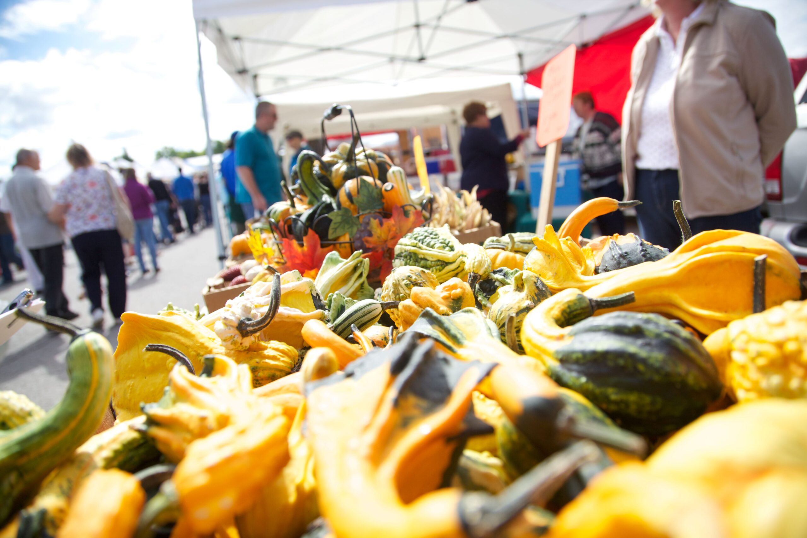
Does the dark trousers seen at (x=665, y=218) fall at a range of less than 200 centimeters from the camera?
Yep.

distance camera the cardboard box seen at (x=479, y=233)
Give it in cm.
157.6 centimeters.

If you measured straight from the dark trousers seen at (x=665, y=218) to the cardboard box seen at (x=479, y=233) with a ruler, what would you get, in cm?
62.2 centimeters.

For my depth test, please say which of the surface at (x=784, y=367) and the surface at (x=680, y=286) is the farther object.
The surface at (x=680, y=286).

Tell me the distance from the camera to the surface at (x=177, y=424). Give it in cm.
62.1 centimeters.

